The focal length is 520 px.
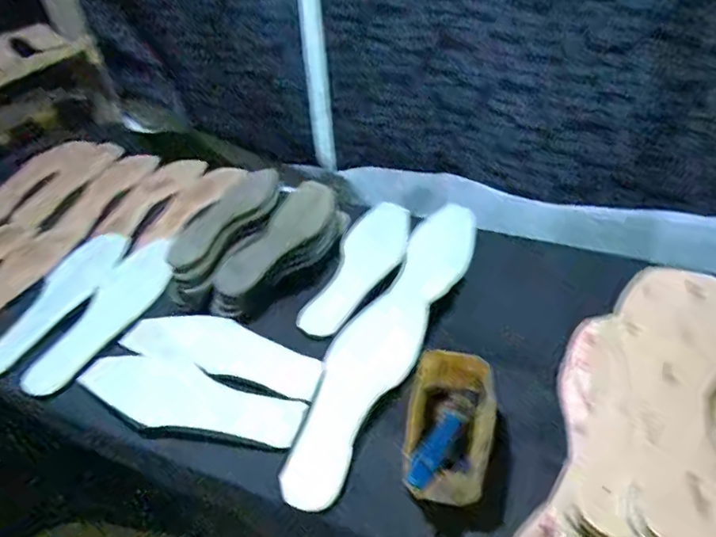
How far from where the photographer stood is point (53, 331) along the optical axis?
675 mm

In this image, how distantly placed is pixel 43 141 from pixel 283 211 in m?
0.70

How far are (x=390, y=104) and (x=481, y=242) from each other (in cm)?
35.7

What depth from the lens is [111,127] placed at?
118.8 centimetres

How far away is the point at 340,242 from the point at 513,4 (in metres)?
0.45

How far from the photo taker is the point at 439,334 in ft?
2.03

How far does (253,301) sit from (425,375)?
0.26 metres

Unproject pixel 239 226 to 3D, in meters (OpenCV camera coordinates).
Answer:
(-0.164, -0.057, 0.712)

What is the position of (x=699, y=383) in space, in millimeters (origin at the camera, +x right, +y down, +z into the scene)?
(243, 82, 366)

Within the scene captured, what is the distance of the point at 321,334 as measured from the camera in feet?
2.07

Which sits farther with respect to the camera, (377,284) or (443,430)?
(377,284)

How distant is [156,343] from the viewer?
2.056 ft

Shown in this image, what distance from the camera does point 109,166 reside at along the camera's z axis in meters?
0.98

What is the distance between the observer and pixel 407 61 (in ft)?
2.97

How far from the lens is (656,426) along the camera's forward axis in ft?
1.15

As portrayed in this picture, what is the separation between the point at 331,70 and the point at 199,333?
0.54m

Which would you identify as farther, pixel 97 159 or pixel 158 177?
pixel 97 159

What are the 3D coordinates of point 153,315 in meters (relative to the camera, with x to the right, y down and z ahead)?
(-0.272, 0.063, 0.683)

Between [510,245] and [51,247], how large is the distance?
0.72 m

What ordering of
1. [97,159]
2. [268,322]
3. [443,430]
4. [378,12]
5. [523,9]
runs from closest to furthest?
[443,430] < [268,322] < [523,9] < [378,12] < [97,159]

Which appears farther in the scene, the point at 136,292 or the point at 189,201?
the point at 189,201

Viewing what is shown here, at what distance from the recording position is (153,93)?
1.09 meters

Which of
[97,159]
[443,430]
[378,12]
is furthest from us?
[97,159]
